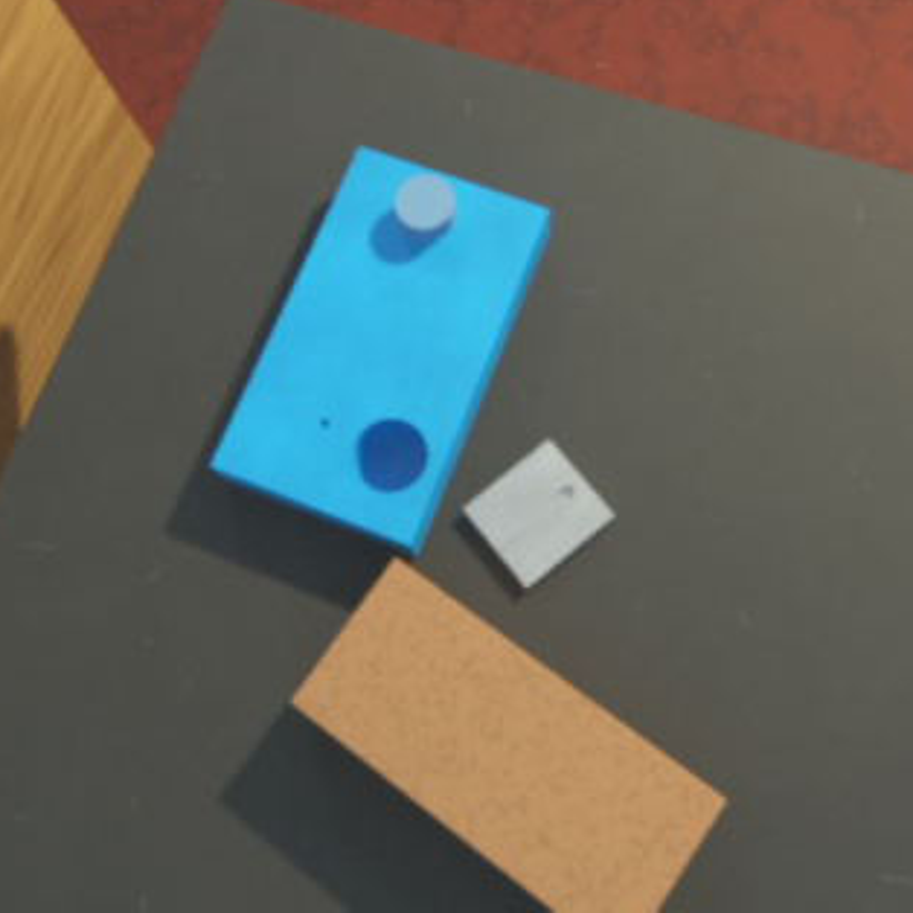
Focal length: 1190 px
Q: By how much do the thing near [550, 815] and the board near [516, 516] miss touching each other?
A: 3.1 cm
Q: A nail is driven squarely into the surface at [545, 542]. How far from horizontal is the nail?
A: 90°
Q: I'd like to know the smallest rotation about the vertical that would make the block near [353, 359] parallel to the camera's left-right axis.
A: 68°
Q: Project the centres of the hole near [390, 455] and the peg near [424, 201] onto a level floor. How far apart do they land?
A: 14.7 cm
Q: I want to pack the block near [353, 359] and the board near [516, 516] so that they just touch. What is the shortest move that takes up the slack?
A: 1.5 cm
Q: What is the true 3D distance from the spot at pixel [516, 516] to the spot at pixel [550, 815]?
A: 16.2 cm
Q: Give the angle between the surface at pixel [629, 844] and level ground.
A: 0°
